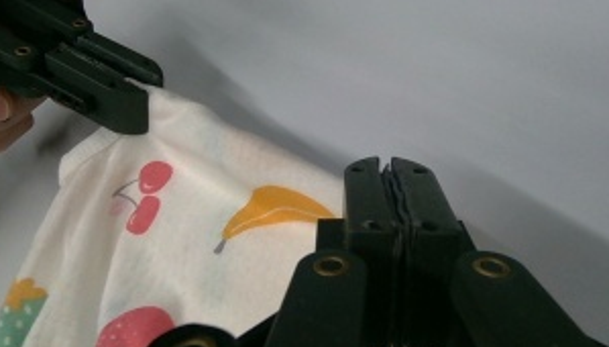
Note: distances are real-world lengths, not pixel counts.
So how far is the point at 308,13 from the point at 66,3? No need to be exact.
11 centimetres.
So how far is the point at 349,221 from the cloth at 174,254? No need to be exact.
10 centimetres.
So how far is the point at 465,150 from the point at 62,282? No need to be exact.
15 centimetres.
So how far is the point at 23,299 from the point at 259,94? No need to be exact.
12 centimetres.
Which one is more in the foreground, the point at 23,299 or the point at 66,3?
The point at 23,299.
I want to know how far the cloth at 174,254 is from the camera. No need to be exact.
16 centimetres.
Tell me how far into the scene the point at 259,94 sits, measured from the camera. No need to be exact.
20 centimetres.
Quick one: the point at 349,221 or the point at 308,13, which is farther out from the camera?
The point at 308,13.
